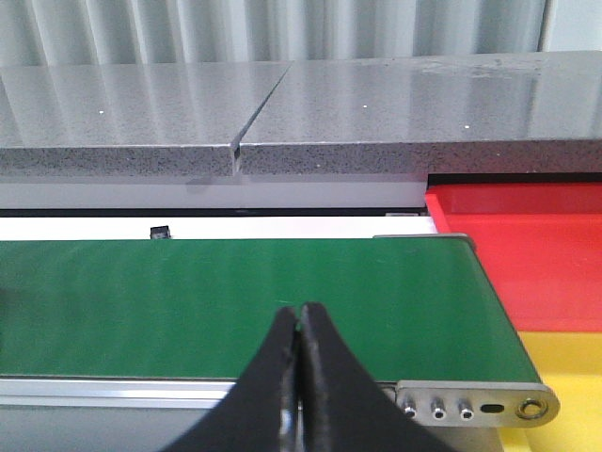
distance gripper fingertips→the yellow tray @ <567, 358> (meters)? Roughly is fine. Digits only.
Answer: 0.28
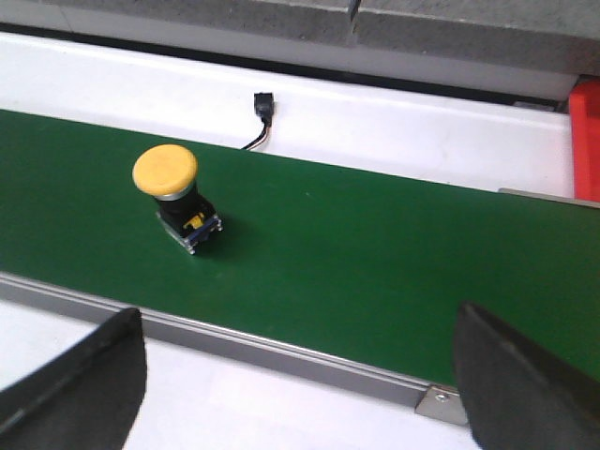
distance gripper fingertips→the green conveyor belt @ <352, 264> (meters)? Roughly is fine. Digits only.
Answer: 0.20
